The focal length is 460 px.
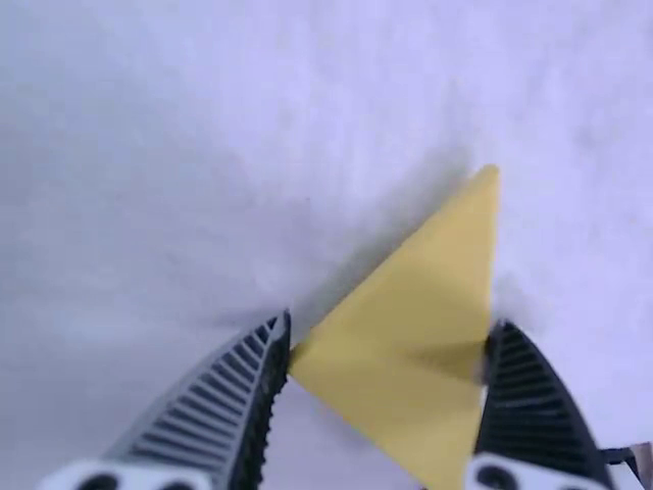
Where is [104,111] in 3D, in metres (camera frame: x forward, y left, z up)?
(0.089, 0.043, 0.026)

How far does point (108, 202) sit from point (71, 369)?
0.180 ft

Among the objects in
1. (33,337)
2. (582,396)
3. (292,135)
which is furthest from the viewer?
(582,396)

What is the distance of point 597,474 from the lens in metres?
0.076

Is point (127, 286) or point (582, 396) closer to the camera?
point (127, 286)

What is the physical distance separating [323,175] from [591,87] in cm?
6.0

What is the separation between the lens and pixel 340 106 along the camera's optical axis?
0.094m

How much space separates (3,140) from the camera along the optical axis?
90 mm

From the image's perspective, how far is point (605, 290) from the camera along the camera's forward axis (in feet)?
0.434

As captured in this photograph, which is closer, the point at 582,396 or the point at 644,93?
the point at 644,93

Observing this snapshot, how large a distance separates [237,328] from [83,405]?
0.053 meters

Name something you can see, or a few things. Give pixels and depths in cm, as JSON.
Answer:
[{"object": "triangle", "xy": [419, 337], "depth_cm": 11.3}]

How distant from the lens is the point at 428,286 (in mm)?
108

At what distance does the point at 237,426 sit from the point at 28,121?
0.070m

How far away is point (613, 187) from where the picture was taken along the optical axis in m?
0.113

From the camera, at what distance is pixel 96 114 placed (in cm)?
8.9

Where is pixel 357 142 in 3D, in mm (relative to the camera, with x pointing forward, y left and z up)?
(98, -7, 22)

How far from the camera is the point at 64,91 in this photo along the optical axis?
0.282 feet
